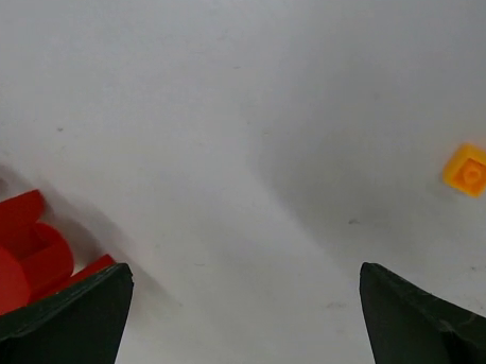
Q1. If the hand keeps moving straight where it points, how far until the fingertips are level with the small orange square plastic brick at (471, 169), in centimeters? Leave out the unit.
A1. 4.3

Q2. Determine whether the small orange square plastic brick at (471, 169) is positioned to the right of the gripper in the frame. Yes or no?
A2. yes

